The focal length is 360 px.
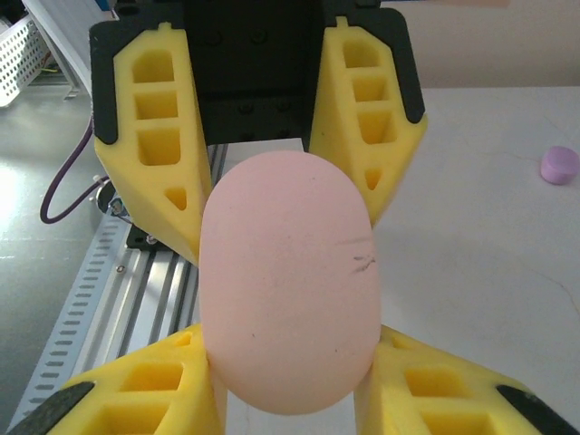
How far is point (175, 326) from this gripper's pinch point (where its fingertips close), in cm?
32.2

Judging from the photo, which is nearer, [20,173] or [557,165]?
[557,165]

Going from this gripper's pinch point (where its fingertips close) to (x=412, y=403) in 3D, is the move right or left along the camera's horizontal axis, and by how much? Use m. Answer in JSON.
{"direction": "right", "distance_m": 0.019}

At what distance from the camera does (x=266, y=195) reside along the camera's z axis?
8.0cm

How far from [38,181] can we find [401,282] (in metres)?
0.535

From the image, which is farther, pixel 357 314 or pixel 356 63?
pixel 356 63

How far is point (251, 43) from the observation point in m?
0.128

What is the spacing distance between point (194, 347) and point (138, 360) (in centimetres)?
1.1

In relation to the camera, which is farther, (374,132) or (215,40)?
(215,40)

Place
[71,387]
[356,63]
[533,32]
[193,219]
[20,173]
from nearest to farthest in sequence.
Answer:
[71,387], [193,219], [356,63], [20,173], [533,32]

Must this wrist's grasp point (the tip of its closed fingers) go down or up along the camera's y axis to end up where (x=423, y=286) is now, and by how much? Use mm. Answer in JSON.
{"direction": "down", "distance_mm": 44}

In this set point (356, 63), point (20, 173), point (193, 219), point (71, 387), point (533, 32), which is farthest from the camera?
point (533, 32)

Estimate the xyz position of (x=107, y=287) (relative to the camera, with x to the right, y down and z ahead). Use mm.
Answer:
(-210, 82, 411)

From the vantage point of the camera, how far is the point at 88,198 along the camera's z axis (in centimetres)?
50.5

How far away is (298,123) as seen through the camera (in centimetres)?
15.4

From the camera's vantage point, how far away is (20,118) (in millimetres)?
634

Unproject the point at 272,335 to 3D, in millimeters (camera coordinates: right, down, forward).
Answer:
(-3, 24, 71)

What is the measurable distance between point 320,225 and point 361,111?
1.54 inches

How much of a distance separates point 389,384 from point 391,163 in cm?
5.4

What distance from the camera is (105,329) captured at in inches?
14.93

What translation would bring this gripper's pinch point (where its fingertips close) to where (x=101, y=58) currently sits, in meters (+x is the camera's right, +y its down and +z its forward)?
(-0.052, -0.077, 0.002)

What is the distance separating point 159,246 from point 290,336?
401mm

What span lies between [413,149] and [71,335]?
0.413 m

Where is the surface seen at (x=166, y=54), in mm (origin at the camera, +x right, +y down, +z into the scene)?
(-34, -46, 99)

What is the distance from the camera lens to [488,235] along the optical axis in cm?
43.8

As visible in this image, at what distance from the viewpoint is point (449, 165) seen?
518 mm

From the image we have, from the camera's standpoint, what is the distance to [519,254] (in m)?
0.418
